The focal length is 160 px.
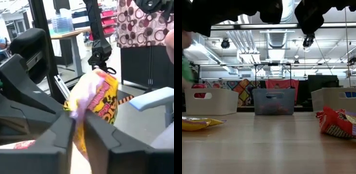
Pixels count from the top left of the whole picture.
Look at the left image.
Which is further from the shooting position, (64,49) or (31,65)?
(64,49)

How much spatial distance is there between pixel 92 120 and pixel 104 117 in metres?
0.022

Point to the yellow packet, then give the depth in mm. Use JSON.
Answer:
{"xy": [79, 113], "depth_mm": 95}

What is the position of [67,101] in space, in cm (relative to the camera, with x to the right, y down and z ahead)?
(-1.3, 1.0, 10.4)

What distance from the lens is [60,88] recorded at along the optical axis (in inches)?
21.21

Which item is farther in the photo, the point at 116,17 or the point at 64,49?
the point at 64,49

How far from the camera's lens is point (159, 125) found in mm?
1667

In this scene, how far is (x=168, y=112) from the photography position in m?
0.850

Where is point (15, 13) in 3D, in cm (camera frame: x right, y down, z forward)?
(-176.2, -181.8, 365.7)

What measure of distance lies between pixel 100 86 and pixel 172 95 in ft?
2.622

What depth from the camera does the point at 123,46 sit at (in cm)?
248.8

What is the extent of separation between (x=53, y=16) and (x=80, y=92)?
7.286 feet

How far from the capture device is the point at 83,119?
96 mm

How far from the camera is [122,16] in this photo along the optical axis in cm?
232.8

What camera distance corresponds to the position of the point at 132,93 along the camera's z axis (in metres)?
2.432

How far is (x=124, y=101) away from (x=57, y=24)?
1.377 meters

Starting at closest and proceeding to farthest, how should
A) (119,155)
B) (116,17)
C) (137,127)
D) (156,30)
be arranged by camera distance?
(119,155) → (137,127) → (156,30) → (116,17)

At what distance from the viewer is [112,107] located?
4.43 inches
